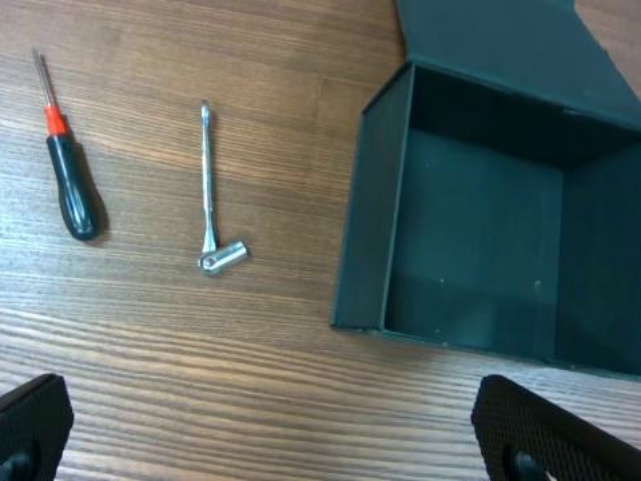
(1) Looking down the gripper's axis, how far ahead of the tips is the screwdriver at pixel column 78, row 194?
Options: 10.0 centimetres | 2.5 centimetres | 20.3 centimetres | 5.0 centimetres
Solution: 20.3 centimetres
(2) Which side of the fingers is the screwdriver at pixel column 78, row 194 on, and how far over?
Options: 13.2 centimetres left | 13.2 centimetres right
Solution: 13.2 centimetres left
(3) The small socket wrench within 50 centimetres of the fingers' ends?
Options: Yes | No
Solution: Yes
